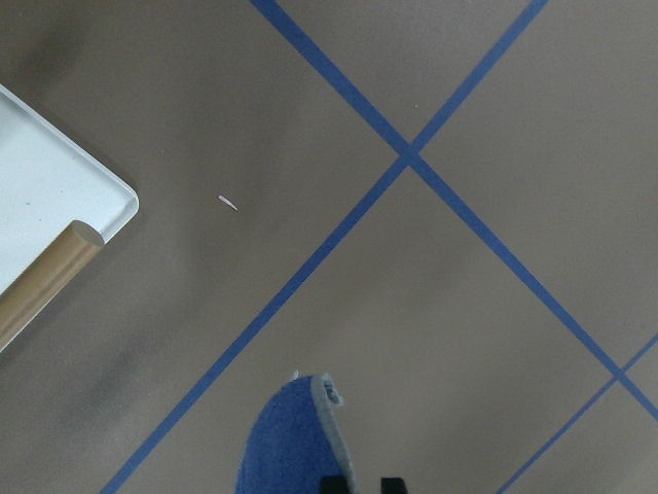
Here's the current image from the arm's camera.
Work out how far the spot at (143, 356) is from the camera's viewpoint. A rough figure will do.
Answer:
In this image, the depth of the spot at (143, 356) is roughly 33 cm.
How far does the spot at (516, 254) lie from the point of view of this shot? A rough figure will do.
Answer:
The z-distance from the camera to the spot at (516, 254) is 41 cm.
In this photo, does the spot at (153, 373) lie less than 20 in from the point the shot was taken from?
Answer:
yes
